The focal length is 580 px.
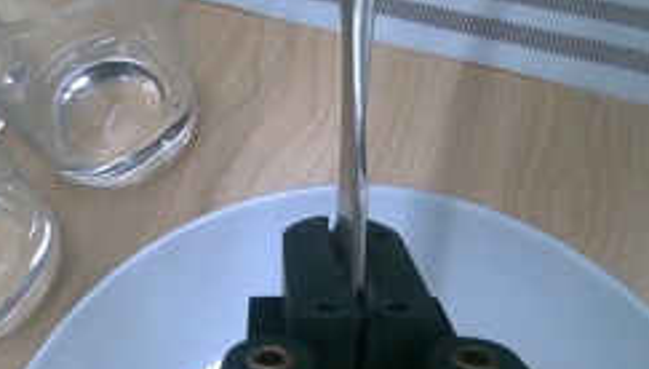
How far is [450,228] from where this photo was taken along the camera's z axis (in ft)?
0.581

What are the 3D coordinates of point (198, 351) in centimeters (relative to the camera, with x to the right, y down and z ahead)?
(-3.8, 5.0, 16.7)

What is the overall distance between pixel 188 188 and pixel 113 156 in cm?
2.8

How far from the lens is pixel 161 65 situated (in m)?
0.177

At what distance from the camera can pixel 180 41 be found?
0.189m

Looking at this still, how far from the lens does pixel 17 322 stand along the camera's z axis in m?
0.178

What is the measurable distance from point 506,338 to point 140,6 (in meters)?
0.140

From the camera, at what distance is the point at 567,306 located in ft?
0.552

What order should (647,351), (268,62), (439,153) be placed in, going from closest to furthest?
(647,351), (439,153), (268,62)

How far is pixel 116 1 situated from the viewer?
5.70 inches

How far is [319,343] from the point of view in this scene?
0.251 ft

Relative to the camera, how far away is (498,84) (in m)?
0.231

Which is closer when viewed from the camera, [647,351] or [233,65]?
[647,351]

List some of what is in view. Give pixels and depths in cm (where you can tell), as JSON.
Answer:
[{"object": "white plate", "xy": [567, 300], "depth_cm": 16.8}, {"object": "slim metal utensil", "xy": [356, 86]}]

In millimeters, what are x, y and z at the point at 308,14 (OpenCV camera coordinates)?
(-7, -70, 248)

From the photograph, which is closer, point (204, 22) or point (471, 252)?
point (471, 252)

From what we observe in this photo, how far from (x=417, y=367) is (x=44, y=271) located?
0.150 meters

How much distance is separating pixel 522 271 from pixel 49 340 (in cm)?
13.7
